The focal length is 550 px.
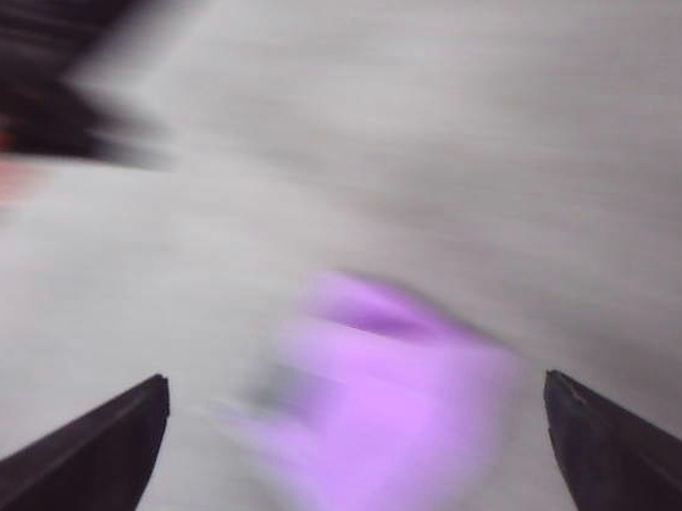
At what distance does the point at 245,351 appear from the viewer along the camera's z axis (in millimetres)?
388

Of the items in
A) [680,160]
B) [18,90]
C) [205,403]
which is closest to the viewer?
[18,90]

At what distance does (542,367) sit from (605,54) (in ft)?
0.709

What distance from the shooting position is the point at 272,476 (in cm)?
33.8

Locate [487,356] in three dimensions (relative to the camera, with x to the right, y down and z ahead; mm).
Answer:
(83, 57, 309)

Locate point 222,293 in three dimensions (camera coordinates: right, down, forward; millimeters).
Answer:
(-90, 29, 422)

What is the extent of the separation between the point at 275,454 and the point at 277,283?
0.394 feet

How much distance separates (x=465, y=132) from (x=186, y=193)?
0.251 meters

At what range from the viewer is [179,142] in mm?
534

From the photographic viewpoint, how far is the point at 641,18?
36.2 centimetres

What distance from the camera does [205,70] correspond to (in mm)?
569

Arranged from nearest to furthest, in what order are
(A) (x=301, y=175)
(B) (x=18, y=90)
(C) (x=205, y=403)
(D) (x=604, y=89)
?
(B) (x=18, y=90), (D) (x=604, y=89), (C) (x=205, y=403), (A) (x=301, y=175)

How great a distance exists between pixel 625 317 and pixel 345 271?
0.570 ft

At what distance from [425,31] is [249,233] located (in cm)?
21.8

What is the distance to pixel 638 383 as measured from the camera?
10.63 inches

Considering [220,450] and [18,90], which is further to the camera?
[220,450]

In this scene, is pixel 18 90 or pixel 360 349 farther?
pixel 360 349

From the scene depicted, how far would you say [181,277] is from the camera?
450mm

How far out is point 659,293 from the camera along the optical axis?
11.17 inches

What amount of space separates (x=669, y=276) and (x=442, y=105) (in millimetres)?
197

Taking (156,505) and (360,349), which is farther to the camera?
(156,505)

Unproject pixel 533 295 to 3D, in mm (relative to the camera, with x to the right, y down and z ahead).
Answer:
(110, 23, 313)

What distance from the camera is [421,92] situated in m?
0.422
